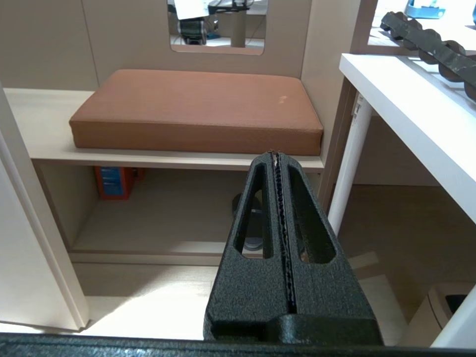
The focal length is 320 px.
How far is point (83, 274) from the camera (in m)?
1.066
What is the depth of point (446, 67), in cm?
54.2
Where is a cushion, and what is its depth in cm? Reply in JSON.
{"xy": [197, 112], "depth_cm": 93.1}
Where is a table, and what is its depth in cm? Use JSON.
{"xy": [445, 148], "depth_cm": 37.1}
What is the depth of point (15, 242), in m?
0.732
